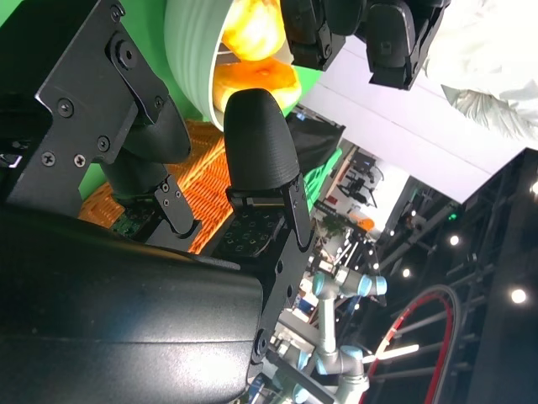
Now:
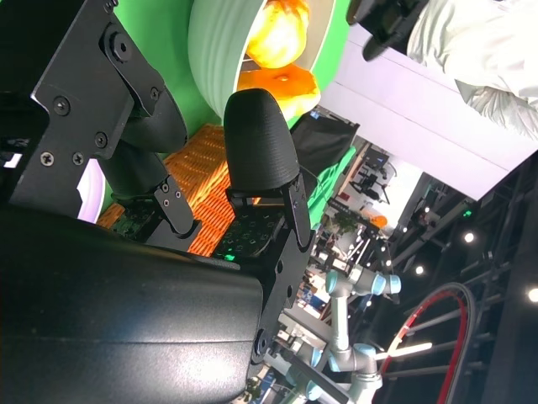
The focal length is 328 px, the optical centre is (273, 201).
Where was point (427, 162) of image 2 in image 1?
[413, 166]
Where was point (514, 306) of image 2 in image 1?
[498, 307]
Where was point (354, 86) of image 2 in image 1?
[341, 89]
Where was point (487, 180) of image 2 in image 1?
[470, 183]
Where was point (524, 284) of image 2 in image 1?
[508, 285]
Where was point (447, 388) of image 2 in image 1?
[434, 389]
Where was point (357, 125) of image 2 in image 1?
[343, 127]
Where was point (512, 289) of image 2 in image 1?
[495, 290]
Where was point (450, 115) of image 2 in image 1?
[434, 119]
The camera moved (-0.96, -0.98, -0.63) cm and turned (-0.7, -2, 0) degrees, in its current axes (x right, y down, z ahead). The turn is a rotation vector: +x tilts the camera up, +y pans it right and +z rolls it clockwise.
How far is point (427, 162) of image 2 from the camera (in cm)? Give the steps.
In image 1: (413, 166)
Lens distortion: small
With the camera's turn undone = (413, 166) rotated by (0.7, 2, 0) degrees = (427, 161)
Shift in y = 161 - 162 = -1 px, too small to triangulate
Depth by eye ≈ 245.4 cm
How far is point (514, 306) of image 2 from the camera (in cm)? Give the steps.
In image 1: (498, 307)
Lens distortion: small
With the camera's turn undone = (498, 307) rotated by (0.7, 2, 0) degrees = (514, 305)
Shift in y = 305 - 306 = -1 px, too small to triangulate
Depth by eye ≈ 328.1 cm
